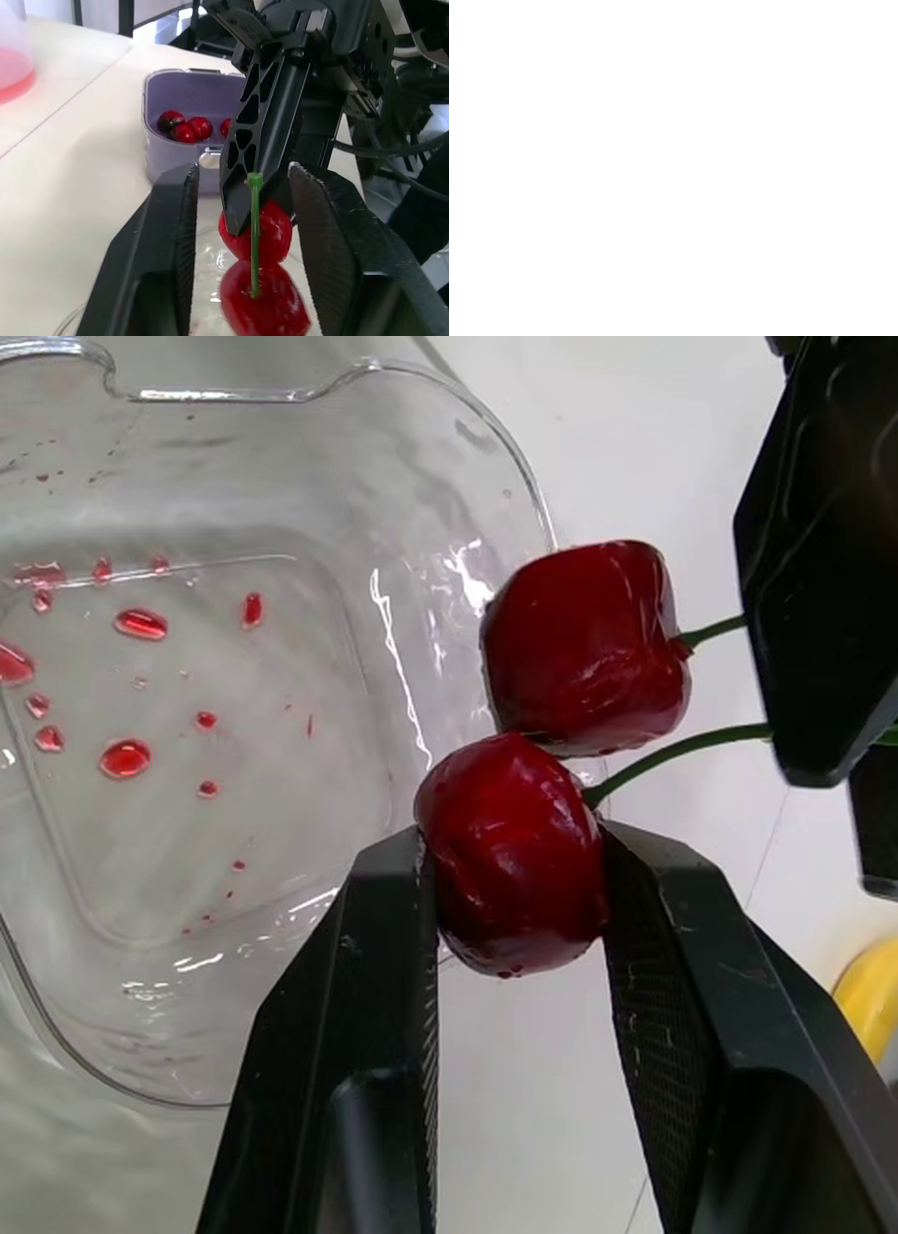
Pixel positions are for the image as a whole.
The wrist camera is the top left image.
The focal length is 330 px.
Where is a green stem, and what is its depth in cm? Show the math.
Position in the image: (254, 216)
Edge pixels: (250, 294), (254, 172)
Size in pixels = √((254 - 250)² + (294 - 172)²) = 122 px
Actual size ≈ 3.8 cm
Depth = focal length × actual size / size in pixels = 330 × 3.8 / 122 = 10.3 cm
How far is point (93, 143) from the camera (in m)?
0.374
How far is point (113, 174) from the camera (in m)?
0.337
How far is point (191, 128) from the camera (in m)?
0.374
